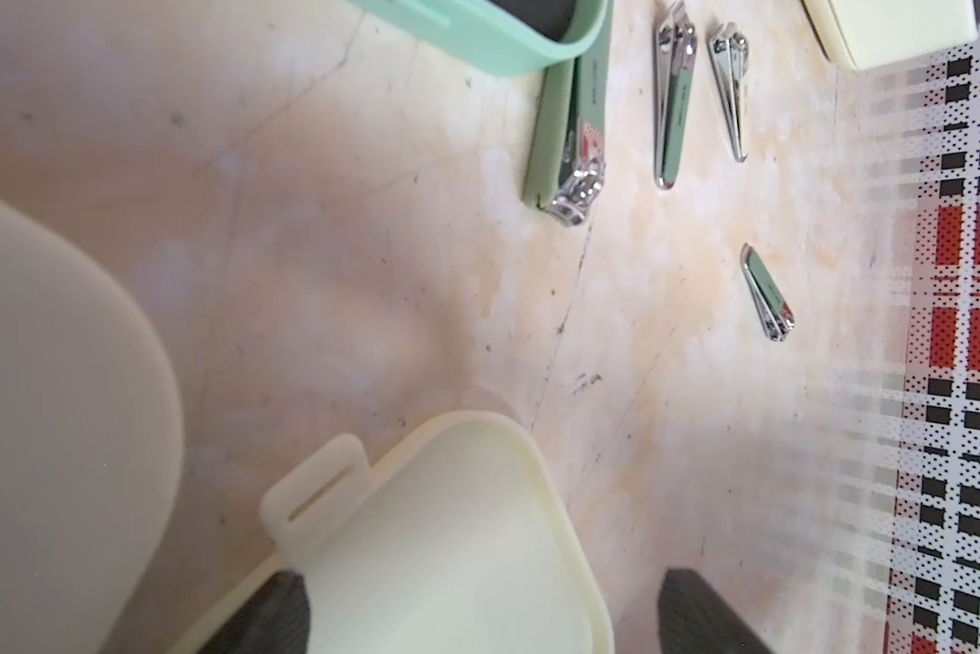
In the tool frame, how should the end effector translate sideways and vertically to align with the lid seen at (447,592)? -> Left 0.7 centimetres / down 2.9 centimetres
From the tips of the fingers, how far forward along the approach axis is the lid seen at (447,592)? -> Approximately 2.2 centimetres
